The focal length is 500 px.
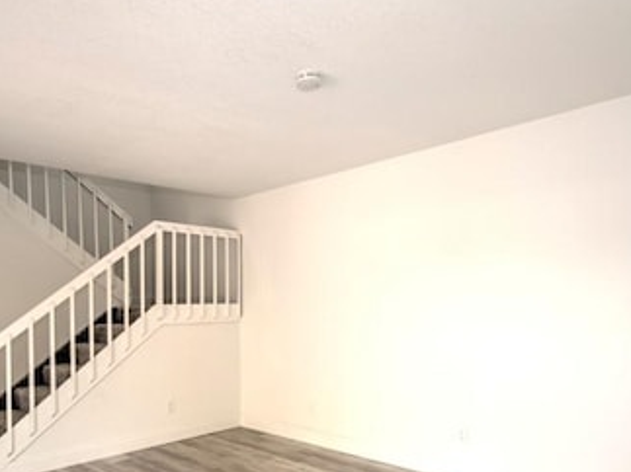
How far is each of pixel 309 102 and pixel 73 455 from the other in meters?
3.34

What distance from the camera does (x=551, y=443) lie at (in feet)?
10.7

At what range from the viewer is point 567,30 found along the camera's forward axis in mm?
2395

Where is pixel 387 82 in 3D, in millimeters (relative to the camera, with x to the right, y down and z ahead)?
(359, -773, 2814)

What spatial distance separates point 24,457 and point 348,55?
12.1ft

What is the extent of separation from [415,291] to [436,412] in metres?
0.96

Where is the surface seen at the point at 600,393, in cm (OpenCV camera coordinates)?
(173, 98, 312)

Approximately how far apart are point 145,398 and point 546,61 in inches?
157

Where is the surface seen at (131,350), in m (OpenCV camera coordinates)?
(-1.69, 1.05, 4.39)

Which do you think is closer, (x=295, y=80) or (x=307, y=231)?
(x=295, y=80)

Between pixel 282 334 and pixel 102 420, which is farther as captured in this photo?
pixel 282 334

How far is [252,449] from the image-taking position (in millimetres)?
4390

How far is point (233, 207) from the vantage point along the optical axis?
18.7 feet

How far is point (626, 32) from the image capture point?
2462 mm

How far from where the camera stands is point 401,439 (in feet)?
13.1

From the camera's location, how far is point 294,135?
3.58 metres

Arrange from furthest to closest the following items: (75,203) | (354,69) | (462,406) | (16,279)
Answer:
1. (75,203)
2. (16,279)
3. (462,406)
4. (354,69)

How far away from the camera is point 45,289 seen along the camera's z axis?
192 inches

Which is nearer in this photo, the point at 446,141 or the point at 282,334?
the point at 446,141

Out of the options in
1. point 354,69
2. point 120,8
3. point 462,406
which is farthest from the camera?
point 462,406

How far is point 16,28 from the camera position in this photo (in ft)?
6.89

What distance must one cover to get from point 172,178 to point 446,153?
7.81 feet

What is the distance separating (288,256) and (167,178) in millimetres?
1375
